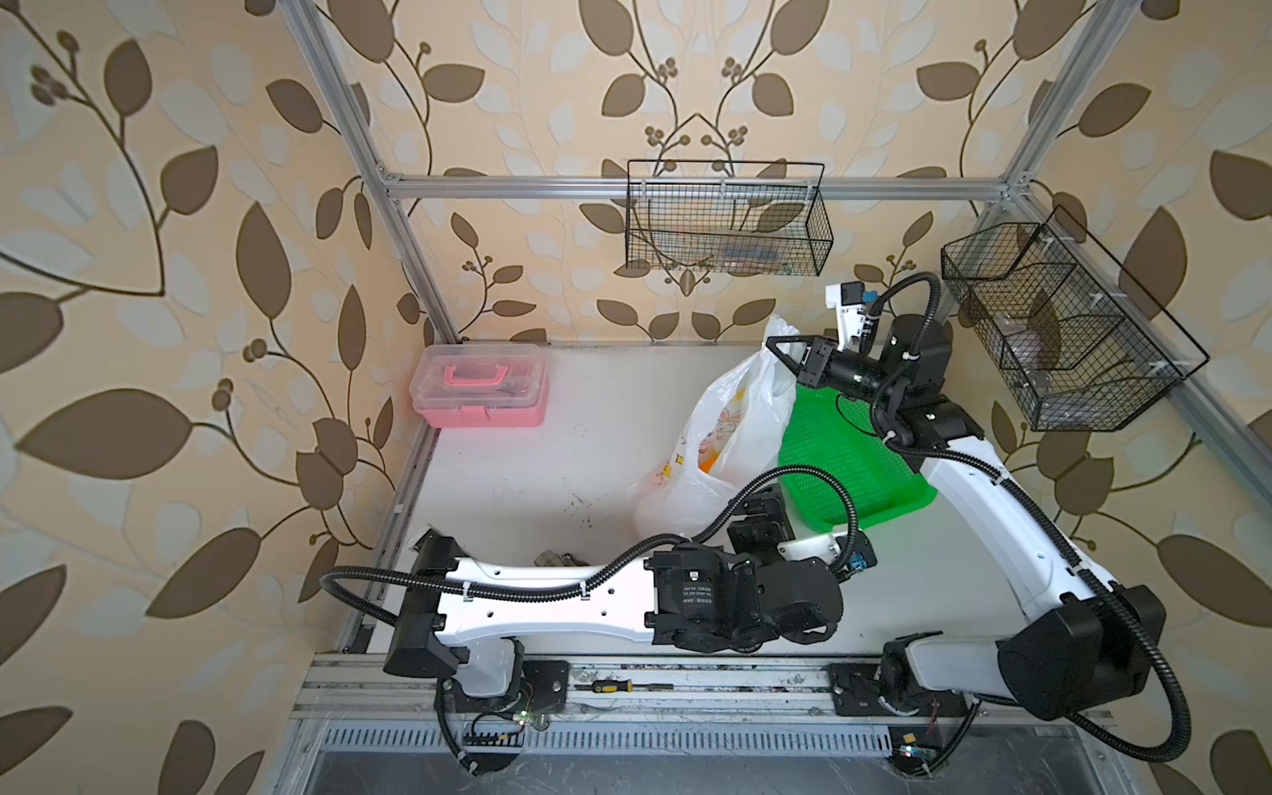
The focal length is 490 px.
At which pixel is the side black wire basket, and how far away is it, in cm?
(1080, 344), 74.6 cm
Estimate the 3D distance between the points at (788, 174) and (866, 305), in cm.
42.6
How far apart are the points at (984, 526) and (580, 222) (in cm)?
86.5
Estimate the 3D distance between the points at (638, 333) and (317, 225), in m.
0.69
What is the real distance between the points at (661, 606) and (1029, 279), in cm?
88.0
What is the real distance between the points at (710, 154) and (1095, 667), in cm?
88.7
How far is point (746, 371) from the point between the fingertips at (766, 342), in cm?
5.2
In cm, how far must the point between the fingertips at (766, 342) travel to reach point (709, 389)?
10.8
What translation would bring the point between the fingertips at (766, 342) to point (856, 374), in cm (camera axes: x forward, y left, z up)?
-8.8, -9.5, -5.1
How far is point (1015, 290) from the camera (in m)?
0.89
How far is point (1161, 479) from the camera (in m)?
0.67
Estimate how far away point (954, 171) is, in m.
0.93
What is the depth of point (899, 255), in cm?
107.5
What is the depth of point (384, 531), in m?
0.97
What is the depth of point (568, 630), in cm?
40.2
